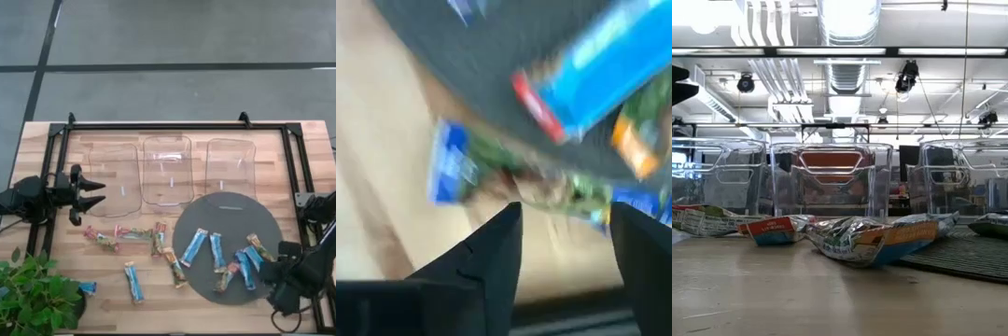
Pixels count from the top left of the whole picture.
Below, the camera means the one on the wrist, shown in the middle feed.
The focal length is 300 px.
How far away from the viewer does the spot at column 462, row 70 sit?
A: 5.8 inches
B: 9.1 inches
A
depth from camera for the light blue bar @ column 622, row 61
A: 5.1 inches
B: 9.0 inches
A
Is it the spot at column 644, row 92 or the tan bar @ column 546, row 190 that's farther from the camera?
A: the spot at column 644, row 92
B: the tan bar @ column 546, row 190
B
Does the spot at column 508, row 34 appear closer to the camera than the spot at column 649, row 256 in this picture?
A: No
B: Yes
A
